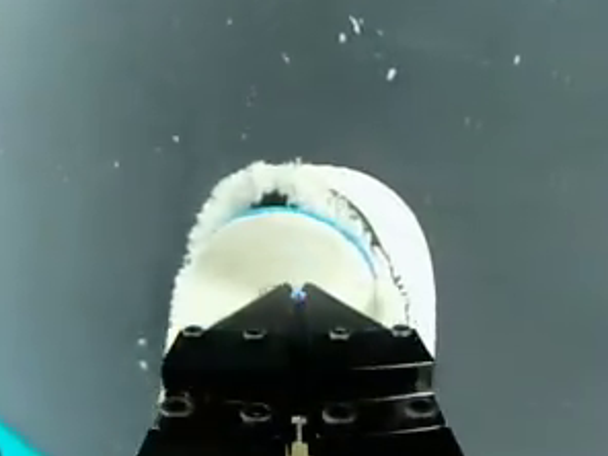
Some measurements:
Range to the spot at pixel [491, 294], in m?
0.152 m
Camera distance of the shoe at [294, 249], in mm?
122 mm
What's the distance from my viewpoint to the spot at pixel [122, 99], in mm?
200 mm
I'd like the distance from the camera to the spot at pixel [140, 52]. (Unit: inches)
7.6 in
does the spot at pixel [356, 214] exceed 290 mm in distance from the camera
No
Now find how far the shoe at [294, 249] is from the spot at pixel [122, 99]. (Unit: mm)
137 mm
